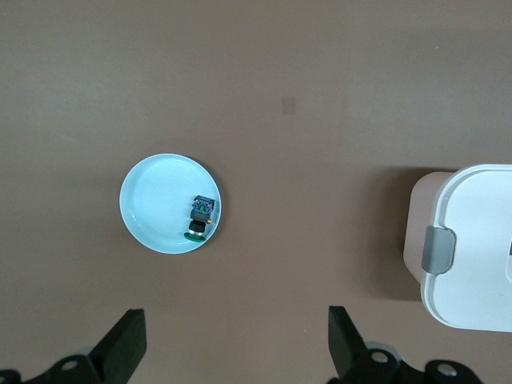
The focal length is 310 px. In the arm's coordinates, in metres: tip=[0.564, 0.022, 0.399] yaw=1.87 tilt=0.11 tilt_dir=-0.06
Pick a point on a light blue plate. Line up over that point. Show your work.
Light blue plate: at (161, 187)
Going straight down, the gripper lands at: (261, 187)
Gap right in the image: about -0.184 m
Gap up in the image: about 0.002 m
Image right, in the arm's axes = (cos(yaw), sin(yaw)) = (cos(1.87), sin(1.87)) = (-0.295, 0.956)
Image up, in the arm's axes = (-sin(yaw), cos(yaw)) = (-0.956, -0.295)
Move = gap right * image right + gap up * image up = -0.184 * (-0.295, 0.956) + 0.002 * (-0.956, -0.295) = (0.052, -0.176) m
Goal = tip + move = (0.564, 0.022) + (0.052, -0.176) = (0.616, -0.154) m
Length of the move = sqrt(0.052^2 + (-0.176)^2) = 0.184 m
Lined up before moving (within 0.02 m)? 0.184 >= 0.02, so no
